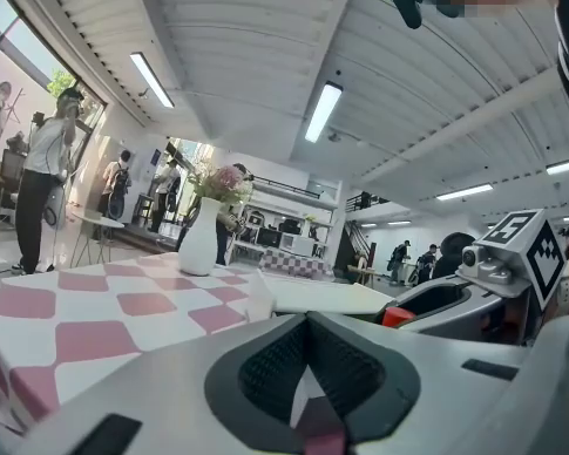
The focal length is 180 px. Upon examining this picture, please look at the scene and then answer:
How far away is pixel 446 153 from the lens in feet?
6.753

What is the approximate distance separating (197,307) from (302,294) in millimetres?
183

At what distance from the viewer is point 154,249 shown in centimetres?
323.5

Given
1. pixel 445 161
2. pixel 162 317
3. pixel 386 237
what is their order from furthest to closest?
1. pixel 386 237
2. pixel 445 161
3. pixel 162 317

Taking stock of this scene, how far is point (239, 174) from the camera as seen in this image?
1.573ft

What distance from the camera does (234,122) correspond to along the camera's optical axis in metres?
3.240

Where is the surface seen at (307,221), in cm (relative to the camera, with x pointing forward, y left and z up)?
(249.3, -33.1, 9.2)

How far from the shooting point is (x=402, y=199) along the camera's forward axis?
13.374 feet

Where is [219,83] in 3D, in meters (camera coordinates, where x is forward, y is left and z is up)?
(2.233, 1.065, 2.189)

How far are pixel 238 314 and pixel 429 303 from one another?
0.299 m

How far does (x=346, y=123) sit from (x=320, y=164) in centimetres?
164.9

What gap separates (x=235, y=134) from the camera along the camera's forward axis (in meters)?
3.691

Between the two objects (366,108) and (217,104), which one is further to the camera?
(217,104)

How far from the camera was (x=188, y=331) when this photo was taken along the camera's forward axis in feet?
0.698

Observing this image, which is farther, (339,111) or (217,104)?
(217,104)

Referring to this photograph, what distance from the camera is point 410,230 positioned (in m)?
4.599

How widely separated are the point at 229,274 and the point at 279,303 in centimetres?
37.7

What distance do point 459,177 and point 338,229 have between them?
287.8 cm

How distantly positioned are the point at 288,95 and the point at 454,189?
159.03 inches

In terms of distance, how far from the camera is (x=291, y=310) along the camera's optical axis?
0.206m

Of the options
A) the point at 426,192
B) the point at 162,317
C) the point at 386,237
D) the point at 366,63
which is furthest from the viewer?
the point at 386,237

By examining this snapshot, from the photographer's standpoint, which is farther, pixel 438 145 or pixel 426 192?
pixel 426 192

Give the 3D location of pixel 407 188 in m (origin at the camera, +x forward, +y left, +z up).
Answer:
(3.740, -3.081, 0.992)
